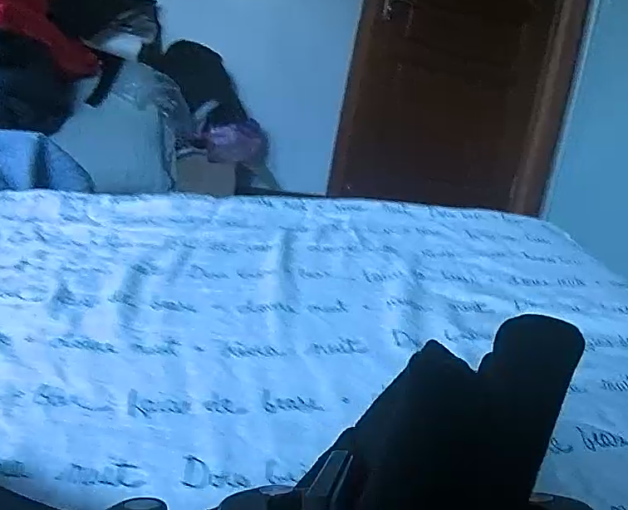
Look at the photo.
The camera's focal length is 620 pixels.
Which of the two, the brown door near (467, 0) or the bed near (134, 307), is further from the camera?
The brown door is farther.
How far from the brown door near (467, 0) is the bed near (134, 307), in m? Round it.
They're about 2.27 m apart.
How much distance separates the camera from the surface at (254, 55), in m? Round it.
2.36 m, roughly.
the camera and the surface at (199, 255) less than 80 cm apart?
yes
